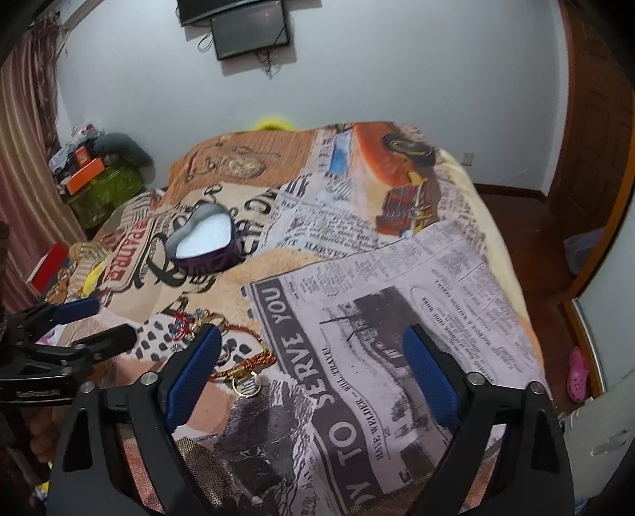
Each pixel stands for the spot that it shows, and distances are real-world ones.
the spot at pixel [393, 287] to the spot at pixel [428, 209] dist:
267 mm
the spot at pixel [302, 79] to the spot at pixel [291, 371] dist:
1366 mm
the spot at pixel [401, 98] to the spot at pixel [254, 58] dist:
825 mm
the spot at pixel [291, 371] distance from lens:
155 mm
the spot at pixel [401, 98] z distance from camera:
1058 mm
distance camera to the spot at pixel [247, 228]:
324 mm
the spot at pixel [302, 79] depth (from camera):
1035 mm
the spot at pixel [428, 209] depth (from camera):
426 mm
